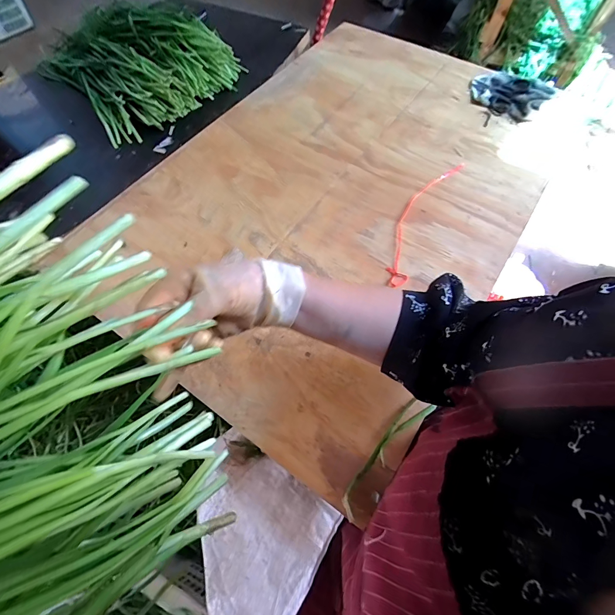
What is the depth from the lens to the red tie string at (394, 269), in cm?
55.8
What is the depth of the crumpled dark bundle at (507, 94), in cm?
68.7
